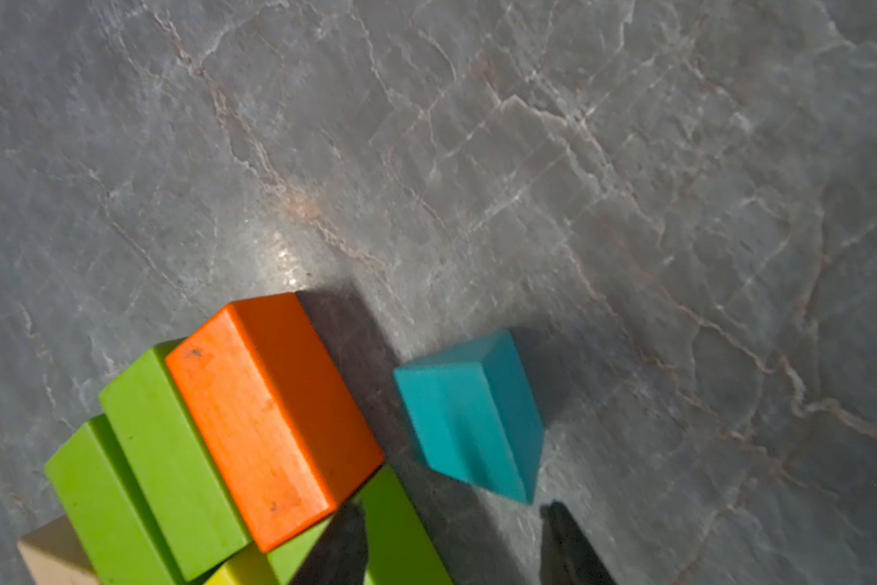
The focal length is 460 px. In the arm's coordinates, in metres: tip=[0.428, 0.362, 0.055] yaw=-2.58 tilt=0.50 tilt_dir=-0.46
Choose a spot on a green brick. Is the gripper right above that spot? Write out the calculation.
Green brick: pixel (159, 436)
Going straight down, the gripper lands at: (467, 493)
Gap right in the picture: about -0.092 m
Gap up in the picture: about 0.005 m
Picture right, in the arm's axes = (cos(yaw), sin(yaw)) = (cos(-2.58), sin(-2.58)) = (-0.846, -0.533)
Picture up, in the arm's axes = (-sin(yaw), cos(yaw)) = (0.533, -0.846)
Move = gap right * picture right + gap up * picture up = -0.092 * (-0.846, -0.533) + 0.005 * (0.533, -0.846) = (0.080, 0.045) m
New position = tip + move = (0.428, 0.362) + (0.080, 0.045) = (0.508, 0.407) m
Distance to move = sqrt(0.080^2 + 0.045^2) = 0.092 m
Lined up (within 0.02 m)? 0.092 >= 0.02, so no
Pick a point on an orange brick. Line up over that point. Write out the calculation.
Orange brick: pixel (295, 450)
Going straight down, the gripper lands at: (467, 493)
Gap right in the picture: about -0.046 m
Gap up in the picture: about 0.006 m
Picture right, in the arm's axes = (cos(yaw), sin(yaw)) = (cos(-2.58), sin(-2.58)) = (-0.846, -0.533)
Picture up, in the arm's axes = (-sin(yaw), cos(yaw)) = (0.533, -0.846)
Move = gap right * picture right + gap up * picture up = -0.046 * (-0.846, -0.533) + 0.006 * (0.533, -0.846) = (0.042, 0.019) m
New position = tip + move = (0.428, 0.362) + (0.042, 0.019) = (0.470, 0.381) m
Distance to move = sqrt(0.042^2 + 0.019^2) = 0.046 m
Already lined up (within 0.02 m)? 0.046 >= 0.02, so no
